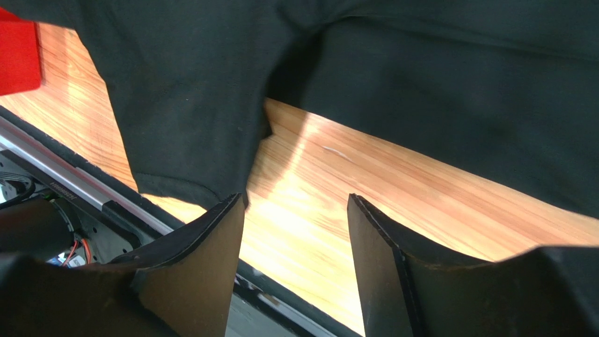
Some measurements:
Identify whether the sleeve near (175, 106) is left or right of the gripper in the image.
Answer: Left
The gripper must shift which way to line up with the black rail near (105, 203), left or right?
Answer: Left
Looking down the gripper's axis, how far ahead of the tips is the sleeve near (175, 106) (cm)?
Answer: 8.1 centimetres
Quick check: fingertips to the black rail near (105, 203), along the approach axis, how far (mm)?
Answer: 74 millimetres
